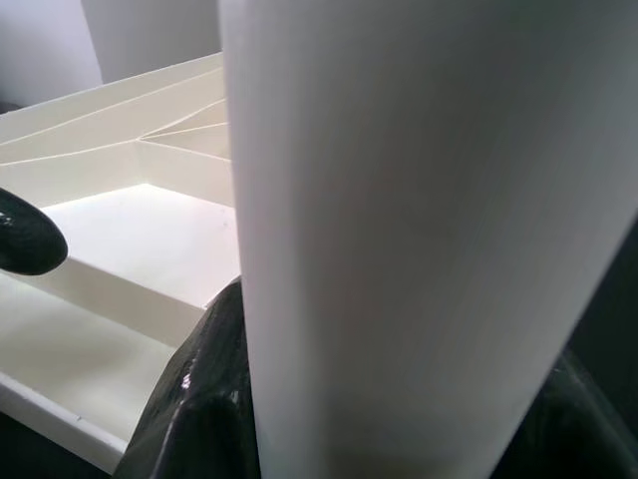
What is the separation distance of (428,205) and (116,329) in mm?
172

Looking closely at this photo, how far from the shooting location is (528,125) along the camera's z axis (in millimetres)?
44

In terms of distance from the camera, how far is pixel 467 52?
0.138ft

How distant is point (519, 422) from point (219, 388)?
1.78 inches

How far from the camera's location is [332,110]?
0.150 feet

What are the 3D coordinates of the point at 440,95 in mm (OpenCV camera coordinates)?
(13, -15, 44)

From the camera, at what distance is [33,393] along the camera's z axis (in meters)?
0.11

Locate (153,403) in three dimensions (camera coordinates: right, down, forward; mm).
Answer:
(-25, 25, 60)

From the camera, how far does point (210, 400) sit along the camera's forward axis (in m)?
0.06

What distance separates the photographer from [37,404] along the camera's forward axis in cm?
11.0

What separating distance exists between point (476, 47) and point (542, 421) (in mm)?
53

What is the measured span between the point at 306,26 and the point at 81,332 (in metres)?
0.18

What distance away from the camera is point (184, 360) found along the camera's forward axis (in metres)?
0.06

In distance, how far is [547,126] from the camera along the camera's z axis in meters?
0.04

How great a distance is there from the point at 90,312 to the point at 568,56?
0.665 ft

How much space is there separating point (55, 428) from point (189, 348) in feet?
0.26

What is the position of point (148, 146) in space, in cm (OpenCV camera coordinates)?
(-11.7, -6.0, 27.4)

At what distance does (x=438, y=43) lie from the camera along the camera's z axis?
0.04 meters
